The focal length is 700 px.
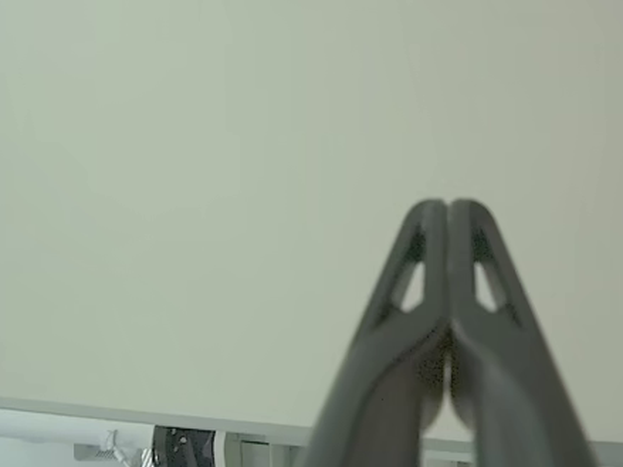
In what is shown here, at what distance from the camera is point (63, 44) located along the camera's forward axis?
0.76 meters

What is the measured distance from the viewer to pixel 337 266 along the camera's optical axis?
0.86m

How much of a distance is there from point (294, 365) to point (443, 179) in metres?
0.35

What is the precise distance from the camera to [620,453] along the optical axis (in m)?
0.97

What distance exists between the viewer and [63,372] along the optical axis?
3.361ft

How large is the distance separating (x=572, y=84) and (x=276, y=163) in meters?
0.34

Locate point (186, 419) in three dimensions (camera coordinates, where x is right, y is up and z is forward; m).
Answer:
(-0.170, -0.260, 1.048)

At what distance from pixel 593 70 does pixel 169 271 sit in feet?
1.82

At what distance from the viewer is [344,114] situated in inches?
29.40

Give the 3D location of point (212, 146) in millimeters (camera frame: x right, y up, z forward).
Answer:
(-107, 96, 795)

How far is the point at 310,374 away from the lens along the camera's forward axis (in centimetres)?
96.4

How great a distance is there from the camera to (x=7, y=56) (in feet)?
2.54

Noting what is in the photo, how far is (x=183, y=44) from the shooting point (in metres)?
0.73

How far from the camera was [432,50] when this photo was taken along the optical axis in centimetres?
69.0

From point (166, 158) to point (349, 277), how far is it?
253 millimetres

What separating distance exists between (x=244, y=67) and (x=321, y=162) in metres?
0.13

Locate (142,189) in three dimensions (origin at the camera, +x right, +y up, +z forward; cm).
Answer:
(-18.8, 5.1, 83.9)

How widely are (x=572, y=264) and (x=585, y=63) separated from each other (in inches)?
10.20
